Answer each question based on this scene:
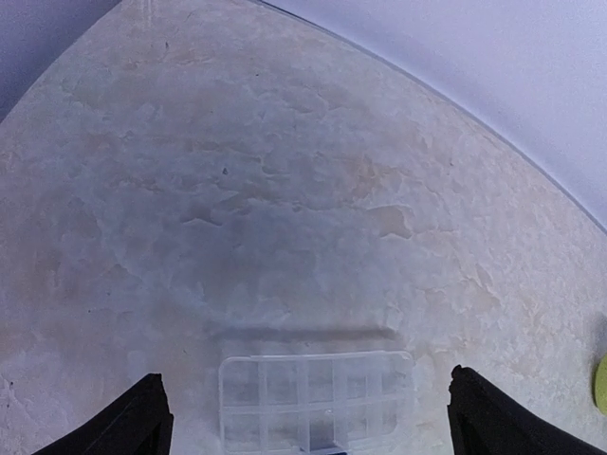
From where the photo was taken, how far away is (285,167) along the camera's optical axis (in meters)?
0.253

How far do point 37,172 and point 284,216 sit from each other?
189 millimetres

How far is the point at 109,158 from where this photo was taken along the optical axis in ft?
0.688

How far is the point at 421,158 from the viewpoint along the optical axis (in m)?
0.306

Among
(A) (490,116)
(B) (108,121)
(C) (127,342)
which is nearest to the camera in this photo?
(C) (127,342)

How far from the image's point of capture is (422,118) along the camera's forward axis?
32.9 cm

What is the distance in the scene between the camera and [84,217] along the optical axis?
19.1cm

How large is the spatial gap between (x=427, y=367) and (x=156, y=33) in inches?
14.85

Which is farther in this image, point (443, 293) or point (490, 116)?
point (490, 116)

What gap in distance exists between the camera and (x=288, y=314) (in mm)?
216

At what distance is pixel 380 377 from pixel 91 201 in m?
0.237

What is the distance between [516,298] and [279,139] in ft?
0.910

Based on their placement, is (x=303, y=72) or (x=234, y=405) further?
(x=303, y=72)

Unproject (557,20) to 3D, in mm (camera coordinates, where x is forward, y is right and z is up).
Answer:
(236, 269, 221)

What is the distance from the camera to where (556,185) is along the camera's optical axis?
1.399ft

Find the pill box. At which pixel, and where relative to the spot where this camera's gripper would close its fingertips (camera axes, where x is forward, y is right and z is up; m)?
[319,403], offset (0.106, 0.008, -0.065)

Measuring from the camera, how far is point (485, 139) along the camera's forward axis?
1.179 ft

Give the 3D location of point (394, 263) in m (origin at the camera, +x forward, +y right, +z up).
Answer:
(0.255, 0.070, -0.028)
